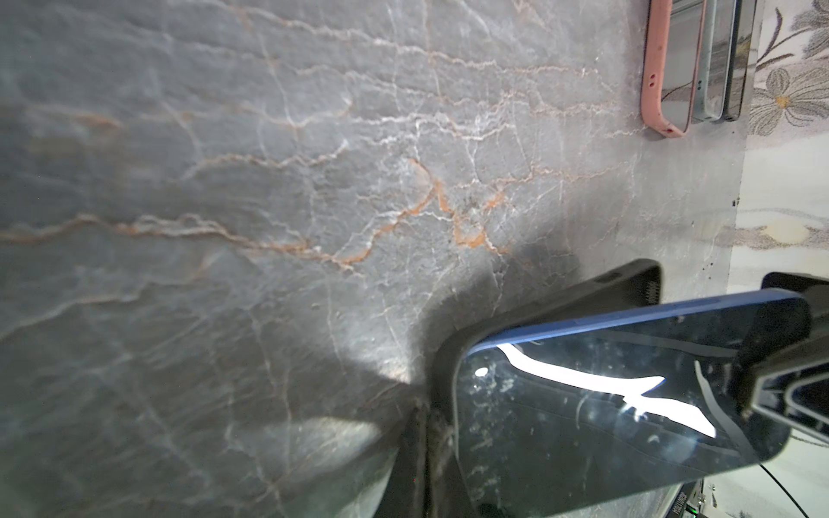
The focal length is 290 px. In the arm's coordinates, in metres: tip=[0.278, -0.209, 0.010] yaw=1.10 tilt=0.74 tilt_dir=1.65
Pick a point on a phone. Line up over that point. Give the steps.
Phone: pixel (597, 403)
Spot straight below the gripper: (413, 415)
Error right in the image ≈ 0.055 m
Error up in the image ≈ 0.000 m
Image right, in the arm's axes = (cos(yaw), sin(yaw)) = (cos(1.10), sin(1.10)) = (0.454, 0.891)
Image up, in the arm's axes = (-sin(yaw), cos(yaw)) = (-0.891, 0.454)
Move = error right × image right + error up × image up = 0.055 × (0.454, 0.891) + 0.000 × (-0.891, 0.454) = (0.025, 0.049) m
Target = tip + move = (0.278, -0.209) + (0.025, 0.049) = (0.303, -0.160) m
Distance to move = √(0.025² + 0.049²) = 0.055 m
Lined up before moving (within 0.02 m)? 0.055 ≥ 0.02, so no
